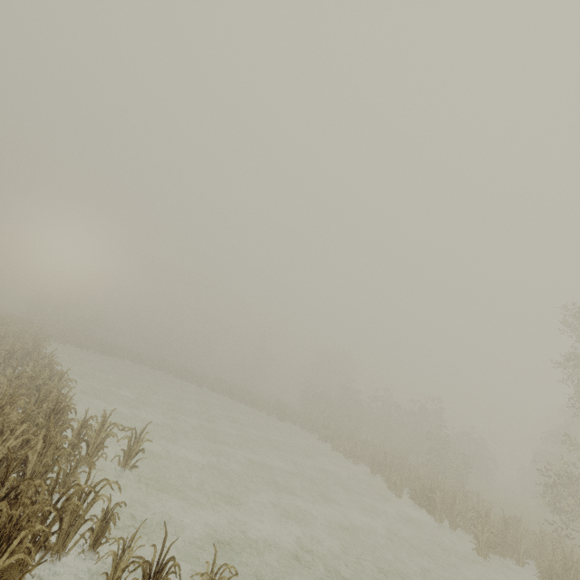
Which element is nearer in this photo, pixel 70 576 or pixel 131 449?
pixel 70 576

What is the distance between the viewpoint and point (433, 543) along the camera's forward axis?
1198 centimetres

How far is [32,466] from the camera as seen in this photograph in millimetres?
5898

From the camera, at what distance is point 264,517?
946cm

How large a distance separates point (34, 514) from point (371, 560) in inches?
368

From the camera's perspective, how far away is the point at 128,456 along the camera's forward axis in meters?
8.66

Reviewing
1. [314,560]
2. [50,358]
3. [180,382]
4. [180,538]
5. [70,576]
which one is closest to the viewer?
[70,576]

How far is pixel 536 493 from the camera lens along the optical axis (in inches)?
1071

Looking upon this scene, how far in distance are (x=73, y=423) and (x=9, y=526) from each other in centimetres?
1057

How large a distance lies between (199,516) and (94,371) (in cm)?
2355

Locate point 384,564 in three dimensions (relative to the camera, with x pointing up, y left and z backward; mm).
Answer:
(-8456, -2921, -8945)

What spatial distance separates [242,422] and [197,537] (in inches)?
785

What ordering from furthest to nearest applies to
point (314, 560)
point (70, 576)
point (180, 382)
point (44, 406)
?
1. point (180, 382)
2. point (44, 406)
3. point (314, 560)
4. point (70, 576)

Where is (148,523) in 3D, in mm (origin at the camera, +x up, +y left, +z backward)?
(-5796, 3523, -7203)

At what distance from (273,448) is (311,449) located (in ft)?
19.2

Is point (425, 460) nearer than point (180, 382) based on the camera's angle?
Yes

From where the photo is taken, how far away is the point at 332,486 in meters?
15.8

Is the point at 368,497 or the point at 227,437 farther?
the point at 227,437

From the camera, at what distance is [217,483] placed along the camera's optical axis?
36.0ft

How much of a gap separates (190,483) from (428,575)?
26.9 ft
